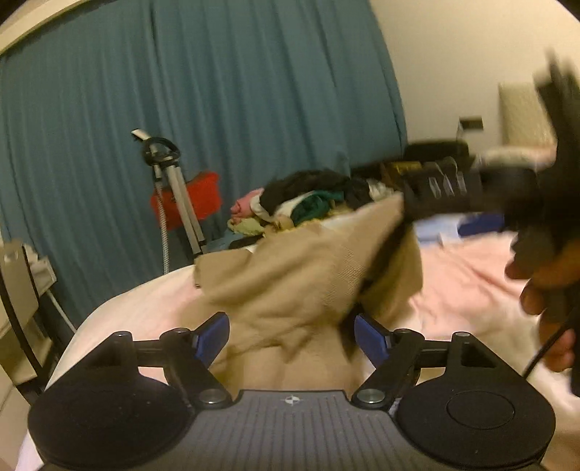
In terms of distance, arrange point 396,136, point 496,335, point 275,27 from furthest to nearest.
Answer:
point 396,136
point 275,27
point 496,335

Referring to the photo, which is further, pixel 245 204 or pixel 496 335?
pixel 245 204

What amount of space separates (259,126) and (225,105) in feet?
0.828

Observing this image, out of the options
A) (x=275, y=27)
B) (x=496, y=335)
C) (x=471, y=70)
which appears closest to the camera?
(x=496, y=335)

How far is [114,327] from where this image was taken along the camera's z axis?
385 mm

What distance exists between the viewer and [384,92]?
1748 millimetres

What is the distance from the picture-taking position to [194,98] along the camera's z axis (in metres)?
1.352

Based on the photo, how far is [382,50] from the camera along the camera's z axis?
1.633 meters

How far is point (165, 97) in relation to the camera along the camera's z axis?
1.274 m

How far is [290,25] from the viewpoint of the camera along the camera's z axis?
137.2 centimetres

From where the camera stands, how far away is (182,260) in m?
1.468

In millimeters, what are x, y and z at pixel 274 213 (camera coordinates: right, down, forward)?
(-83, -191, 1305)

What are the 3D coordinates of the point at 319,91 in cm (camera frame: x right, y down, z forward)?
(18.4, -108.1, 158.1)

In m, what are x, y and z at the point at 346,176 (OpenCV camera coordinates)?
(0.287, -0.401, 1.368)

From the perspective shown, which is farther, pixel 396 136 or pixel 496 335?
pixel 396 136

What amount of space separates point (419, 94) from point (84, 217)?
2484 millimetres

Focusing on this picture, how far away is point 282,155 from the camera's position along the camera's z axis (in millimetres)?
1649

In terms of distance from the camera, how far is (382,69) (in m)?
1.683

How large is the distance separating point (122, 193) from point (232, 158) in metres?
0.712

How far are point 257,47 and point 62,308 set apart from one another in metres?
2.153

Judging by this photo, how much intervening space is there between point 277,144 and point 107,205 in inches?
44.44

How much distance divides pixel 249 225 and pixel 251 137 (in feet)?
1.953

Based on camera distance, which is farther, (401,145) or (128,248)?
(401,145)
